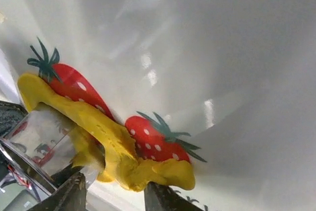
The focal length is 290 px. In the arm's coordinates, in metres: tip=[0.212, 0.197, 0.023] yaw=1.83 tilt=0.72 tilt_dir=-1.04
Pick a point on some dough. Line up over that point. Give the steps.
Dough: at (111, 145)
Where the gripper would land: (128, 162)
Gap right in the picture ≈ -0.004 m
Gap up in the picture ≈ 0.023 m
Picture right, in the arm's axes = (cos(yaw), sin(yaw)) = (cos(1.83), sin(1.83)) = (-0.256, 0.967)
Picture up, in the arm's axes = (-sin(yaw), cos(yaw)) = (-0.967, -0.256)
Move = gap right · picture right + gap up · picture up = -0.004 · (-0.256, 0.967) + 0.023 · (-0.967, -0.256) = (-0.021, -0.010) m
Goal = tip + move = (0.212, 0.197) + (-0.021, -0.010) = (0.191, 0.187) m
Length of the move = √((-0.021)² + (-0.010)²) = 0.023 m
Lined up already (within 0.02 m)? 0.023 ≥ 0.02, so no
